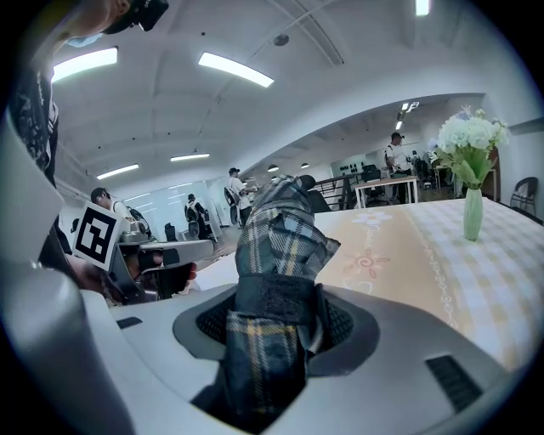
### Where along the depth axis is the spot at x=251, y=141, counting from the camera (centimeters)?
It's 407.9 cm away.

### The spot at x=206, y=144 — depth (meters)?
The camera is 4.375 m from the spot at x=206, y=144.

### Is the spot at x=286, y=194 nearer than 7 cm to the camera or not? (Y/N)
N.

